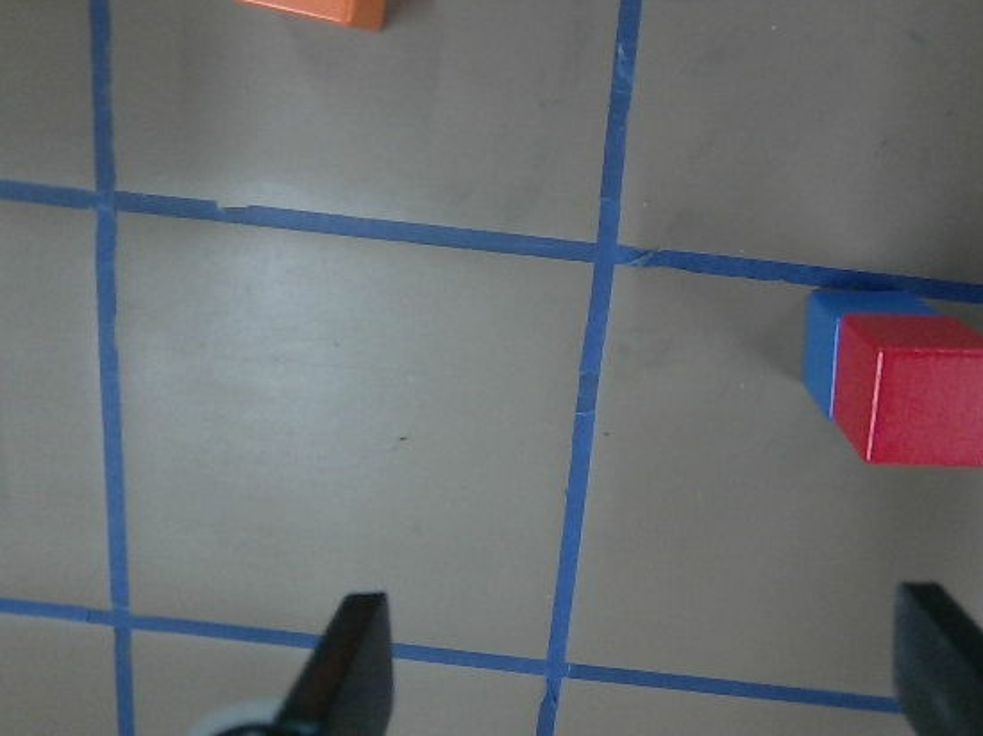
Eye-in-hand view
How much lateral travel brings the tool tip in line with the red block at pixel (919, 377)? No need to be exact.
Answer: right by 12 cm
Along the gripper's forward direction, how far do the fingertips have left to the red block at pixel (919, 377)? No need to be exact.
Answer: 16 cm
